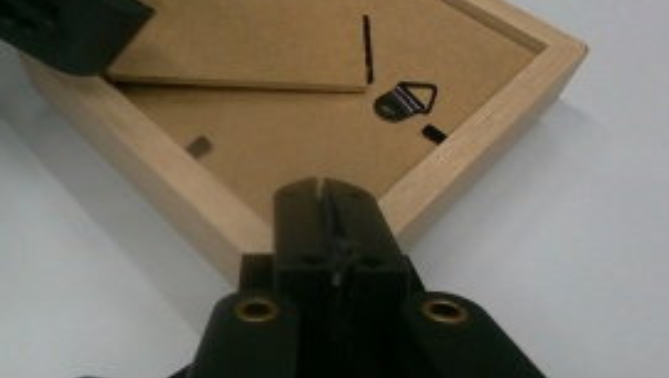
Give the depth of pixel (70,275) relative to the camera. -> 135 mm
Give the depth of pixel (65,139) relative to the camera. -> 161 mm
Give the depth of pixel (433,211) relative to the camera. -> 131 mm
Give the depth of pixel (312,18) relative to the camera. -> 163 mm
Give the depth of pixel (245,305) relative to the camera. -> 68 mm
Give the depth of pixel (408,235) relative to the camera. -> 120 mm
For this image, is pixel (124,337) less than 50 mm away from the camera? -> nope
